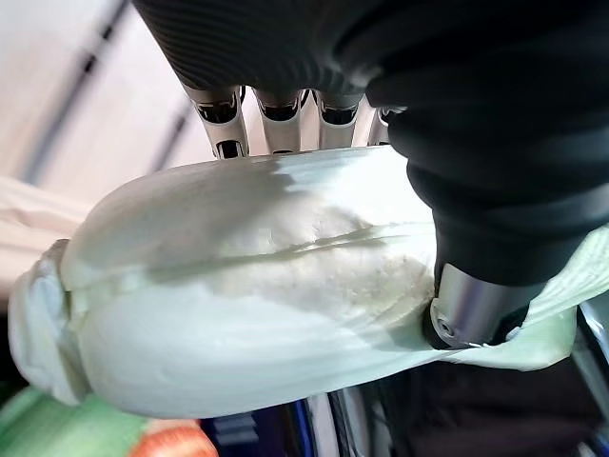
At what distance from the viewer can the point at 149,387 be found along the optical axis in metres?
0.10

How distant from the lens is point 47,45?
18.3 cm

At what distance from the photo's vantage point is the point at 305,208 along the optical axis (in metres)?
0.10

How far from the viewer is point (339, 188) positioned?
107mm

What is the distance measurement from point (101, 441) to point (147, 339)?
186 millimetres

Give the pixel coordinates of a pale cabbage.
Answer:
(238, 296)

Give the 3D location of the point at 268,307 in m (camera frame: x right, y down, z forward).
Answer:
(-0.013, 0.020, 0.097)

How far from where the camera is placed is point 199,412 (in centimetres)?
10.7

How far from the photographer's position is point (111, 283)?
93mm

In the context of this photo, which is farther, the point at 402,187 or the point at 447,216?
the point at 402,187

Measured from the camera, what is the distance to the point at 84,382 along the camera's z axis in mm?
107

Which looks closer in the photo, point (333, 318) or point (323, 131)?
point (333, 318)

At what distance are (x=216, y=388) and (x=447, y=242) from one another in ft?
0.28

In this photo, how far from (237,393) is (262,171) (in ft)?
0.25

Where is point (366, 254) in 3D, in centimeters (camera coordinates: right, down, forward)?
(2.0, 0.3, 10.3)

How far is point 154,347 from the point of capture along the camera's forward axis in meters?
0.09

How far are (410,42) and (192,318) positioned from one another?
0.291ft

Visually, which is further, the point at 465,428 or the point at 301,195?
the point at 465,428
